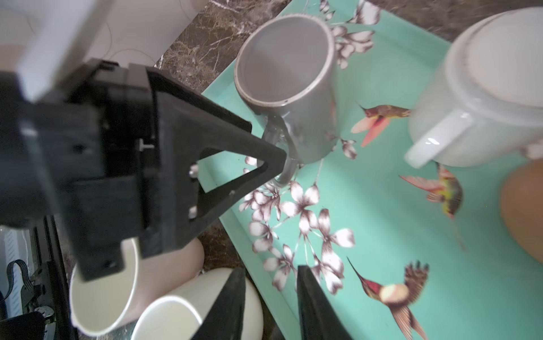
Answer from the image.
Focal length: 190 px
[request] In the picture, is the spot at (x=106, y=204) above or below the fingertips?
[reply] above
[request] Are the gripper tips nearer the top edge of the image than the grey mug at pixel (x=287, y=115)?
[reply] no
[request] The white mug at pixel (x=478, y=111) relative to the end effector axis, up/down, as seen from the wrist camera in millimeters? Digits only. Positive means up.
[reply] +63
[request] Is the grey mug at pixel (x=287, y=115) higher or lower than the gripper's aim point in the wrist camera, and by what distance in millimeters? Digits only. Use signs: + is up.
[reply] +59
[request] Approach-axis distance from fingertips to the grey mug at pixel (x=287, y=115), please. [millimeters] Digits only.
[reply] 72
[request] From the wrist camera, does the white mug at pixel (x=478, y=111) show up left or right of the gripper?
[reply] right
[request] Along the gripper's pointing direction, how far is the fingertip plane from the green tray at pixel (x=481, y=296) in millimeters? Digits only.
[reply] 30
